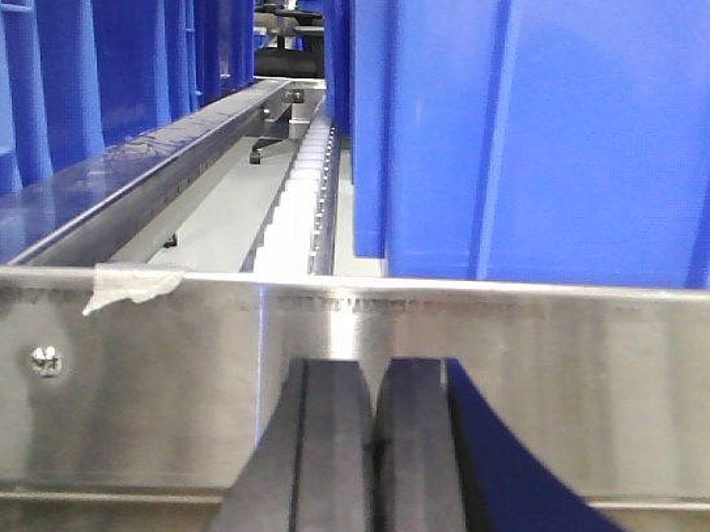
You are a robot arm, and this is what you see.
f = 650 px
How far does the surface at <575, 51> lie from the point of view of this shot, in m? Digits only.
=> 0.195
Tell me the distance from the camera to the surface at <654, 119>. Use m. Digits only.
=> 0.203
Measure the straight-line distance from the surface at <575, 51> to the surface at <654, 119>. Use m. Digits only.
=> 0.034
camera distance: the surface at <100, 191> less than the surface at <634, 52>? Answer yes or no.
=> no
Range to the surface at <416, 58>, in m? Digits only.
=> 0.198
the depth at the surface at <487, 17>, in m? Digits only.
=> 0.192
